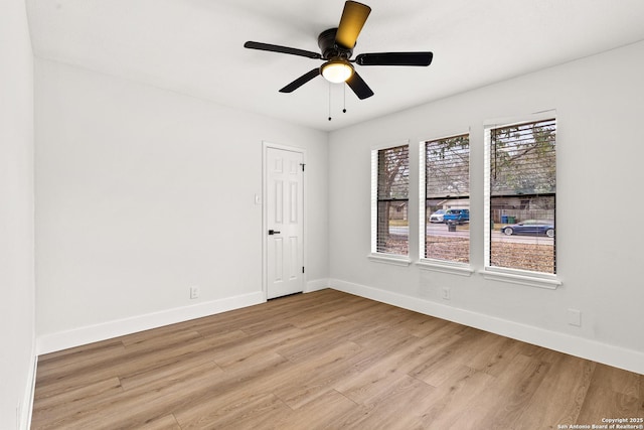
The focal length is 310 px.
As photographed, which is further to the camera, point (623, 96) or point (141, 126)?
point (141, 126)

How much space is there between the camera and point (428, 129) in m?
3.91

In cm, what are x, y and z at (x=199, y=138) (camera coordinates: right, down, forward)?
(-148, -93, 379)

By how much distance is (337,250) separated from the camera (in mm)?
5168

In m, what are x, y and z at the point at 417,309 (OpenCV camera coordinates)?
(1.22, 1.21, 3.99)

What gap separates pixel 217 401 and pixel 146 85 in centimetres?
319

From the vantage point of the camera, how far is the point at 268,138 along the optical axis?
4.47 meters

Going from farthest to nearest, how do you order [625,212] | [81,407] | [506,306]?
[506,306]
[625,212]
[81,407]

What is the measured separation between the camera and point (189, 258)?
3713 millimetres

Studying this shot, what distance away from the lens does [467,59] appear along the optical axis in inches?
111

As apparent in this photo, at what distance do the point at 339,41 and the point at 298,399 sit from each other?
8.23ft

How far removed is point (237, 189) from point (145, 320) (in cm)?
185

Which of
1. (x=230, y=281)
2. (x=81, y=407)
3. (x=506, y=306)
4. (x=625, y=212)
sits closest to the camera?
(x=81, y=407)

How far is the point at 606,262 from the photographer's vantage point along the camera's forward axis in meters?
2.67

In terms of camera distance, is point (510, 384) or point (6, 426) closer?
point (6, 426)

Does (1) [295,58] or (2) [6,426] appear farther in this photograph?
(1) [295,58]

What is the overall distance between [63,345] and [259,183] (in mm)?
2680

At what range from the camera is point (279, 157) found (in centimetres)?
461

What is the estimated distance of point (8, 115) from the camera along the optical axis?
1.37m

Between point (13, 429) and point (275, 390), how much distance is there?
1.39 metres

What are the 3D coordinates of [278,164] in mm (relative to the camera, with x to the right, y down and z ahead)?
(-645, -742, 4598)

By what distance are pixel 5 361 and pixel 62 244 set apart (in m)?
2.08

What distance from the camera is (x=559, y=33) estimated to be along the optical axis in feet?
7.89
